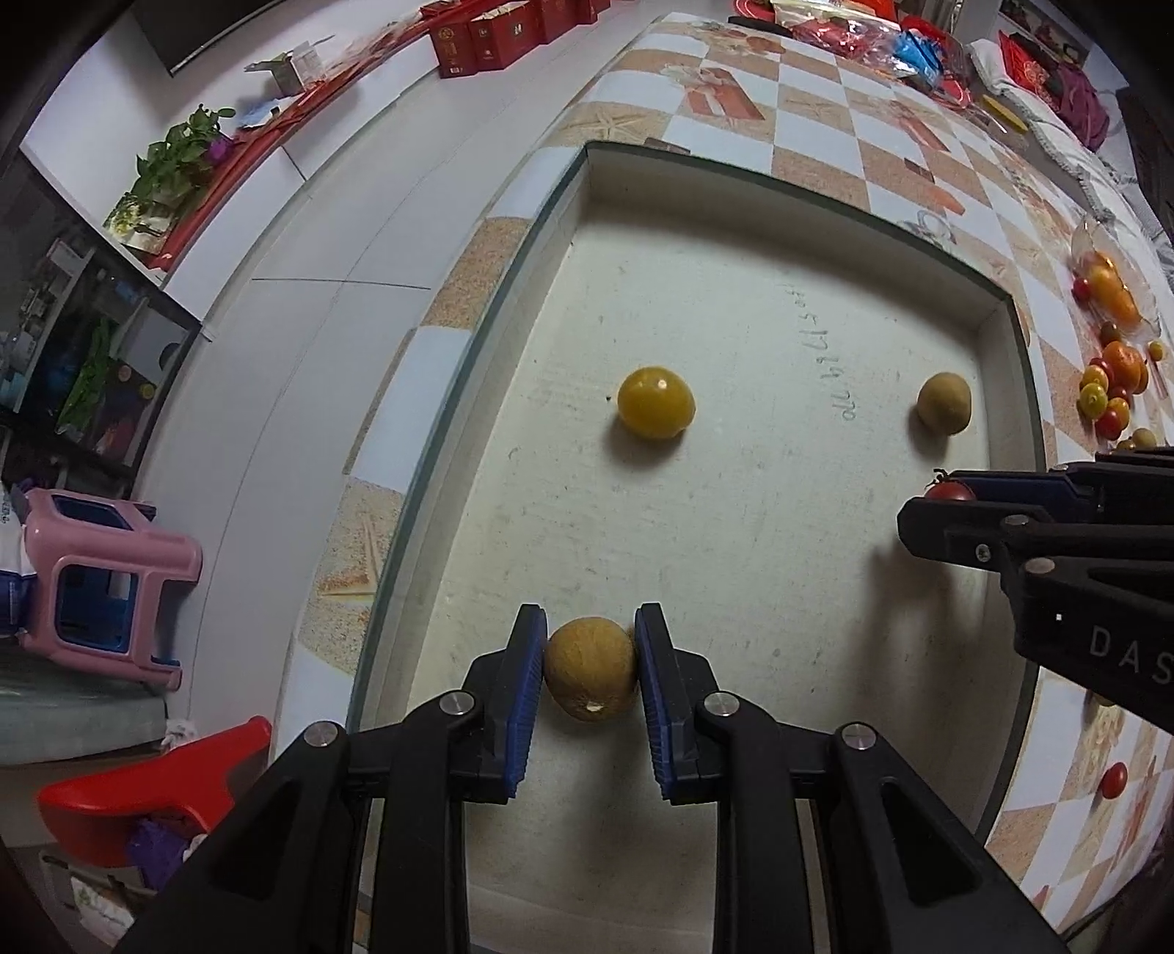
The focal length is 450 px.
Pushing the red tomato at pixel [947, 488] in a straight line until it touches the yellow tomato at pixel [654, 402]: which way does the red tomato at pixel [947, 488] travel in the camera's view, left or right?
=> Left.
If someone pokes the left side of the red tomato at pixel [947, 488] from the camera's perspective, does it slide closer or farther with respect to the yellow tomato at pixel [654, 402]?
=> Farther.
